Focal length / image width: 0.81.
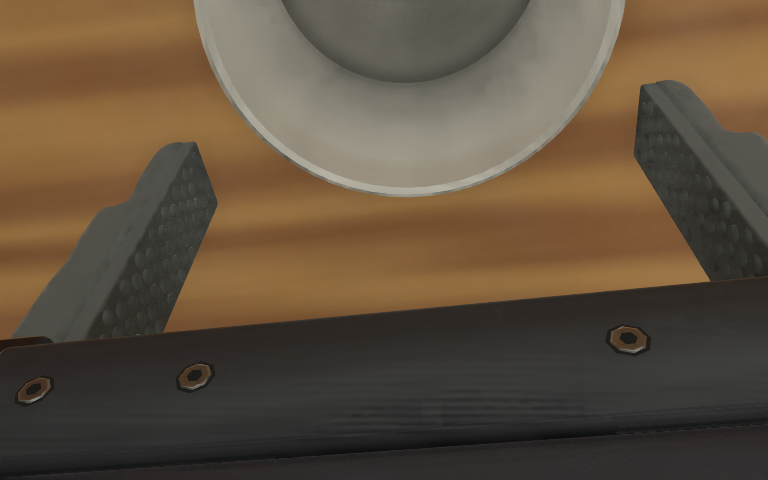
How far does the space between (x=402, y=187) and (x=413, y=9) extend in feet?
0.220

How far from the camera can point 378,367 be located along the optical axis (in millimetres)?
72

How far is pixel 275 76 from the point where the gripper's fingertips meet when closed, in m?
0.042

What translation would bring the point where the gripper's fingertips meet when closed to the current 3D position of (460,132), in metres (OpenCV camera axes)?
(0.013, -0.006, 0.011)

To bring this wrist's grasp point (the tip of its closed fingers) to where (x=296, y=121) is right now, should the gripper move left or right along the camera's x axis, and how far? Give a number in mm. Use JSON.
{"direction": "left", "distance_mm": 31}

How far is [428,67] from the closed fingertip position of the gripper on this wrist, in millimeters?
52

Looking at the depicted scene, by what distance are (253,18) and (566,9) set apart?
0.081 m

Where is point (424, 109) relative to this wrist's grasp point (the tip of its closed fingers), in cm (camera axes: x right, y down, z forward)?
(0.4, -1.6, 2.8)

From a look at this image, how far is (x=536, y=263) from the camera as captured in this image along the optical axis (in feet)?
0.843

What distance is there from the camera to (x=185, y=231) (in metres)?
0.150

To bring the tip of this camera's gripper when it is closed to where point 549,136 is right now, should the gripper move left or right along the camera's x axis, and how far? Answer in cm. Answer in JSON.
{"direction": "right", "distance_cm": 3.1}

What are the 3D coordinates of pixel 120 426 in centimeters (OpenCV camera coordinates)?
(-3.0, 2.1, 7.1)

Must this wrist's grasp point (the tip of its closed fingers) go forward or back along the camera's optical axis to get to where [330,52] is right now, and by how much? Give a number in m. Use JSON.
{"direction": "forward", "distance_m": 0.038}

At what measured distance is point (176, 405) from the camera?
72 mm

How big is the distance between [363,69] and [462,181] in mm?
68

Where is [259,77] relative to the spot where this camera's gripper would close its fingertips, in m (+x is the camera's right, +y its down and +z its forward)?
(-0.039, -0.017, -0.005)

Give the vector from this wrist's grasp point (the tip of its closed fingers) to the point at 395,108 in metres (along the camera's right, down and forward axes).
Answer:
(-0.004, -0.016, 0.029)

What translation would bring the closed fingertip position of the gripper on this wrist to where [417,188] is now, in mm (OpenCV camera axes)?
(1, 11, -5)

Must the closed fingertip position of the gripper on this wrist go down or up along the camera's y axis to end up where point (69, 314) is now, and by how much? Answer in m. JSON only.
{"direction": "down", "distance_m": 0.037}

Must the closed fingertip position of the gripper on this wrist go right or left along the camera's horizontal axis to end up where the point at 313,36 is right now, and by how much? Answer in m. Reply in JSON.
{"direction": "left", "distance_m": 0.030}
